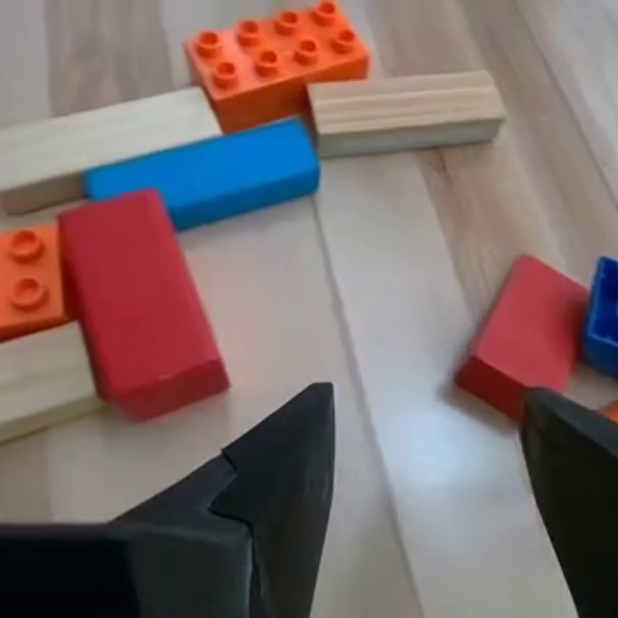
Prompt: Suppose the red block located at column 155, row 359 moved straight down the image without any sideways drift. Would it end up in the left half of the frame?
Response: yes

Prompt: Were the blue brick located at column 246, row 170 dragged directly toward the gripper, would it drift left or right in this view?
Response: right

